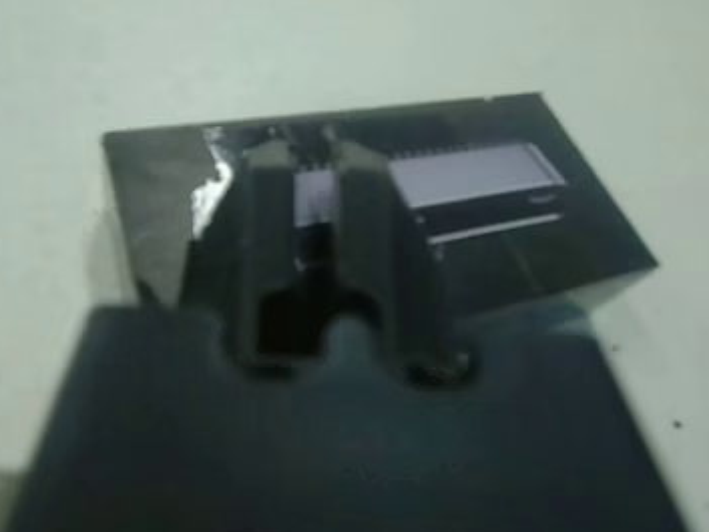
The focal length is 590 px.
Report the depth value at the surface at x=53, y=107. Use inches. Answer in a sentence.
From where the picture was taken, the surface at x=53, y=107 is about 5.1 inches away.
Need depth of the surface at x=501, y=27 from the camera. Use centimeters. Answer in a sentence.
The surface at x=501, y=27 sits 19.6 centimeters from the camera.
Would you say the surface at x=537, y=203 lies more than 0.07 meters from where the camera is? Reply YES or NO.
YES
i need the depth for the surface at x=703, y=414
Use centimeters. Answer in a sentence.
The camera is separated from the surface at x=703, y=414 by 14.3 centimeters.
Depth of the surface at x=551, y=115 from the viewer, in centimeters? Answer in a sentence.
In this image, the depth of the surface at x=551, y=115 is roughly 14.4 centimeters.
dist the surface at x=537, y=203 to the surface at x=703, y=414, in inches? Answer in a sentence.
The surface at x=703, y=414 lies at a distance from the surface at x=537, y=203 of about 2.5 inches.
